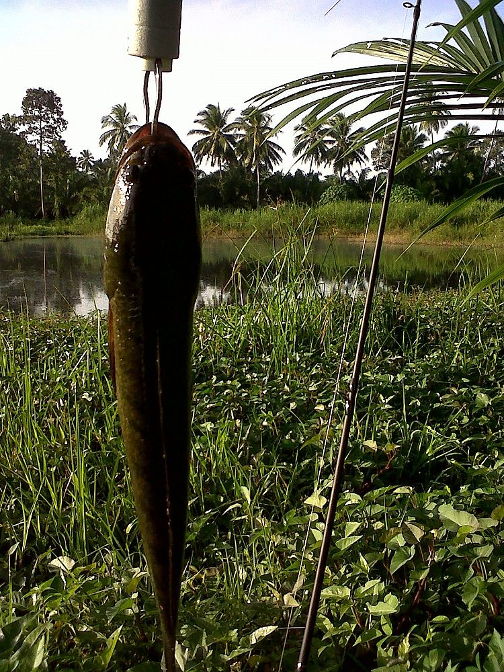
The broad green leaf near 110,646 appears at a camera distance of 110.5 cm.
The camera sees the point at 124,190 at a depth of 75.3 cm.
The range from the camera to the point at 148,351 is 77.3 cm.
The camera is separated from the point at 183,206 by 76.0 cm.
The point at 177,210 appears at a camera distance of 75.7 cm.
